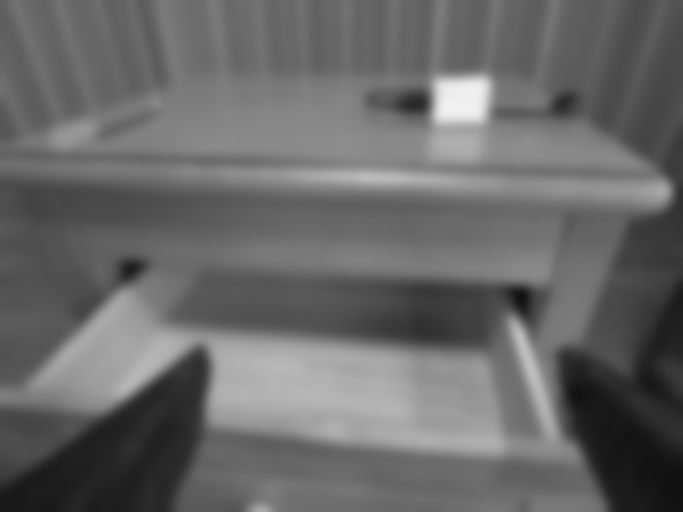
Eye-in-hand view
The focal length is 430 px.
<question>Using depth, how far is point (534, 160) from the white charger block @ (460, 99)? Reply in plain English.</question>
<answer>Around 10 cm.</answer>
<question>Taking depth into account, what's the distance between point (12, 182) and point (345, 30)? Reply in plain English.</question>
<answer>They're about 108 cm apart.</answer>
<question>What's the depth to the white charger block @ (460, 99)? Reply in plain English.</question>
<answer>Looks like 35 cm.</answer>
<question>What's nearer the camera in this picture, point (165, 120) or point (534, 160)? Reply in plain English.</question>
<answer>That would be point (534, 160).</answer>
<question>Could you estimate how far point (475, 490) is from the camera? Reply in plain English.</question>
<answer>22 cm or so.</answer>
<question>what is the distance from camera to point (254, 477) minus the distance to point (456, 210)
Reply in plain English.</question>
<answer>About -4 cm.</answer>
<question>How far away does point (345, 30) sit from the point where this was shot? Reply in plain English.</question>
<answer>Around 118 cm.</answer>
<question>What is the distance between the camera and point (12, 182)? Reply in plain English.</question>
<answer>Estimated at 31 cm.</answer>
